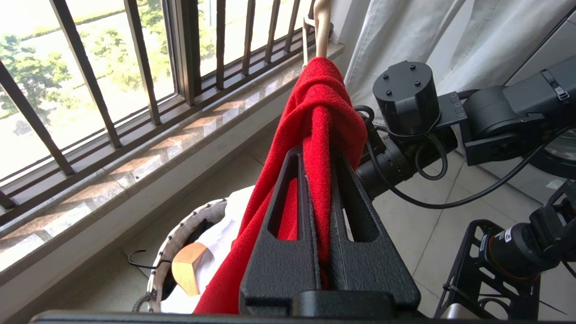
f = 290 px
Of the two, the spot at 166,51 and the spot at 497,147, which is closest to the camera?
Answer:
spot at 497,147
Compare the depth of the spot at 192,184 and the spot at 452,220; which is closer to the camera?
Answer:
spot at 192,184
Now determine: the spot at 278,109 or the spot at 242,41, which is farther from the camera?
Answer:
spot at 278,109
I want to know how far the spot at 452,220 is from the spot at 166,51. (Unit: millimetres) A rough figure will do.
Answer:
1313
Is the gap between the camera and the spot at 177,211 smaller than 700 millimeters?
Answer:
no
